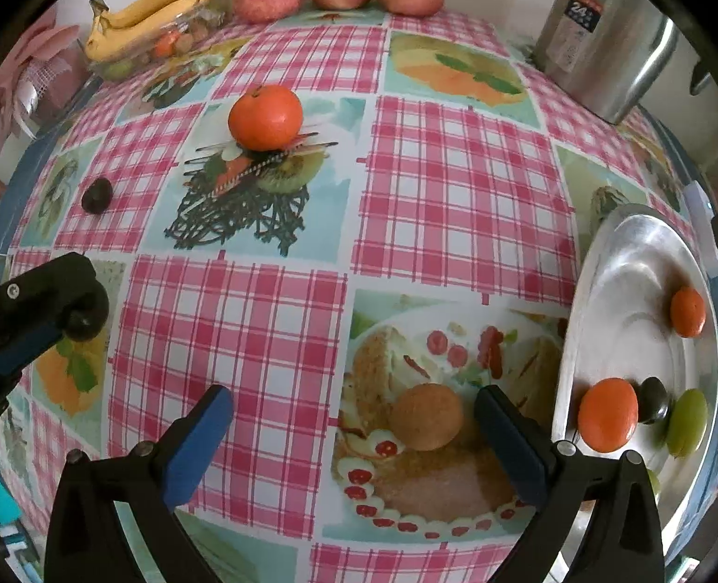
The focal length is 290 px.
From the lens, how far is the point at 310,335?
0.116 metres

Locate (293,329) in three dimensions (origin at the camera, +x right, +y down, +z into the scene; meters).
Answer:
(-0.027, 0.016, 0.117)

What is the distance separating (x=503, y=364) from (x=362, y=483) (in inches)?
3.14

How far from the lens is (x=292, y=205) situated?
0.433 ft

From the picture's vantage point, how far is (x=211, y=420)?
8.2 cm

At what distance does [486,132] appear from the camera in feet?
0.480

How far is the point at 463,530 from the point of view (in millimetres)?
92

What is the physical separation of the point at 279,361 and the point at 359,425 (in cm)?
4.2

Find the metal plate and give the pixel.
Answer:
(633, 274)

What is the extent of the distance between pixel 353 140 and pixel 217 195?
0.080 metres

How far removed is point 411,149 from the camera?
0.461 feet

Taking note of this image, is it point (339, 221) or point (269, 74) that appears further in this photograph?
point (269, 74)

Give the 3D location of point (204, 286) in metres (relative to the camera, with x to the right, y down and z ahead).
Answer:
(-0.073, -0.003, 0.121)

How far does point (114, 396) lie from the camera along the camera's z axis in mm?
105

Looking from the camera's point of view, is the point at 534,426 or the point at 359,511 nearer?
the point at 534,426

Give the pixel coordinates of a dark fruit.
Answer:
(654, 398)

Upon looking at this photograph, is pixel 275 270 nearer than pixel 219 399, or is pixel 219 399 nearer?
pixel 219 399

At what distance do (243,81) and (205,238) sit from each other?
0.452 feet

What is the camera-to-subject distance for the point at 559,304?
0.393 ft
